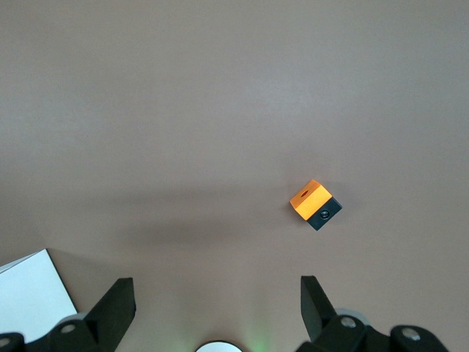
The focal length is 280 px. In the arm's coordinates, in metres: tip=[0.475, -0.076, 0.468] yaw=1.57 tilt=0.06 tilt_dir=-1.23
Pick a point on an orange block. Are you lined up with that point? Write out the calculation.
Orange block: pixel (315, 204)
Where the gripper would land: (241, 174)
Offset right in the picture ~ 0.146 m
Offset up in the picture ~ -0.052 m
Picture right, in the arm's axes = (cos(yaw), sin(yaw)) = (cos(1.57), sin(1.57)) = (0.001, 1.000)
Picture up, in the arm's axes = (-sin(yaw), cos(yaw)) = (-1.000, 0.001)
Move = offset right * picture right + offset up * picture up = 0.146 * (0.001, 1.000) + (-0.052) * (-1.000, 0.001) = (0.052, 0.146) m
Goal = tip + move = (0.475, -0.076) + (0.052, 0.146) = (0.527, 0.070) m
Distance to move = sqrt(0.052**2 + 0.146**2) = 0.155 m
Lined up (within 0.02 m)? 0.155 >= 0.02, so no
